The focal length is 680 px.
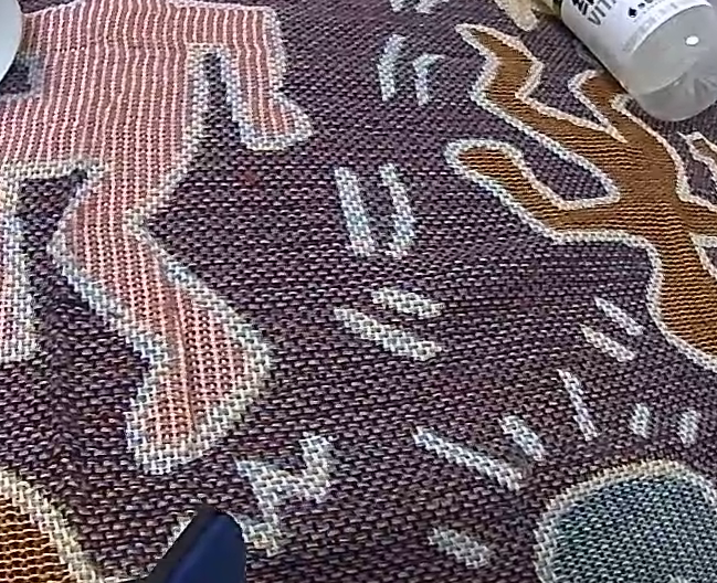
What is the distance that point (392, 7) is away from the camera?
0.306 metres

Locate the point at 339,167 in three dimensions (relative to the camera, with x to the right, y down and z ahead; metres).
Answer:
(-0.007, -0.044, 0.240)

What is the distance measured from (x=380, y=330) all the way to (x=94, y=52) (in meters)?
0.160

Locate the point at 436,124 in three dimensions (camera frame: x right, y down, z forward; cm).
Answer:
(3.0, -6.7, 26.6)

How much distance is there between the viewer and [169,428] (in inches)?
6.82

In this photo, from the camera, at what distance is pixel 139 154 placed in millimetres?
222

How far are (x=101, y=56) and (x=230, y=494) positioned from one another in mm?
175

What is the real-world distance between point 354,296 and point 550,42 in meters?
0.201

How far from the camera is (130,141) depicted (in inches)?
8.78

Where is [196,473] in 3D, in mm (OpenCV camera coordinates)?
(-44, 46, 169)

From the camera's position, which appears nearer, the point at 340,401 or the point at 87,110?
the point at 340,401

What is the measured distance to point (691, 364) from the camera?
0.227 meters

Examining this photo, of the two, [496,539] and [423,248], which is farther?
[423,248]

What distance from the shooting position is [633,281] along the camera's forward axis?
0.245 m

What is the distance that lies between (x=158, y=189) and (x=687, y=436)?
0.196 meters

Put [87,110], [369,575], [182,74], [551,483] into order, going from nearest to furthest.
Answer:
[369,575]
[551,483]
[87,110]
[182,74]

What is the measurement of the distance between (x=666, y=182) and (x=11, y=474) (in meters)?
0.280

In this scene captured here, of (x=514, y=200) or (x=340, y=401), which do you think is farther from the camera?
(x=514, y=200)

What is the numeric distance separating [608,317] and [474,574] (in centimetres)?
10.9

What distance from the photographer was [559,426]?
0.200 meters

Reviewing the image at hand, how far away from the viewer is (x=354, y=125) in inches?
9.97

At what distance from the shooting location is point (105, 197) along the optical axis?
0.687ft

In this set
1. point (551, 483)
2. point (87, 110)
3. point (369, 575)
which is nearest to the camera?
point (369, 575)
